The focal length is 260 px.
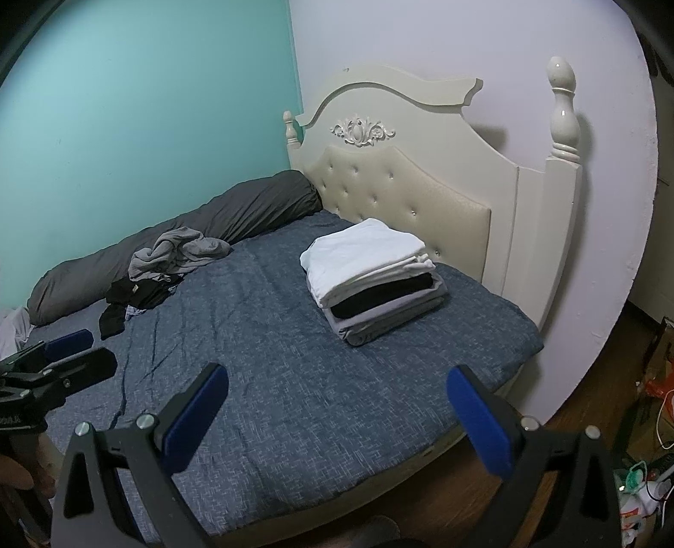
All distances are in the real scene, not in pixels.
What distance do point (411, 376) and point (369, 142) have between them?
0.745 metres

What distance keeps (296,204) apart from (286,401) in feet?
3.180

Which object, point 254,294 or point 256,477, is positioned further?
point 254,294

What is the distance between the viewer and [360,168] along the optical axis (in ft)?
2.997

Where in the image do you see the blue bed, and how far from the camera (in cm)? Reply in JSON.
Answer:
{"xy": [296, 383], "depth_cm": 49.2}

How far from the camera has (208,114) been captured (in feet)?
3.687

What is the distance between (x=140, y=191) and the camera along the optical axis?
1.097 meters

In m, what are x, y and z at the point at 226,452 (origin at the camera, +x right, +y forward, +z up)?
(-0.198, 0.355, -0.314)

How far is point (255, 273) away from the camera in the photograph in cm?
93.2

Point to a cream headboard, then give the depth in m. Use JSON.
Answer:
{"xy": [424, 177], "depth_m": 0.672}

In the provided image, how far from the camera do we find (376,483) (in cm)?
35.3

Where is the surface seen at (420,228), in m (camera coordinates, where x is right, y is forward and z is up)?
(0.252, 0.761, 0.140)

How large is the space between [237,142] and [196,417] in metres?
1.542

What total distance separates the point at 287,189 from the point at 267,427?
3.526 ft

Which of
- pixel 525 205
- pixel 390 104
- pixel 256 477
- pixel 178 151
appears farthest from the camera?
pixel 178 151

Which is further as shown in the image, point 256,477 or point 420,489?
point 420,489

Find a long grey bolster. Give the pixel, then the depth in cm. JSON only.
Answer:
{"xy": [189, 237], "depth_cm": 104.1}

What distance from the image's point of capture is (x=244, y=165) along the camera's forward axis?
4.488 feet

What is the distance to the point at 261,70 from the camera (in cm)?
113.5

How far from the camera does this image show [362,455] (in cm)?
33.5
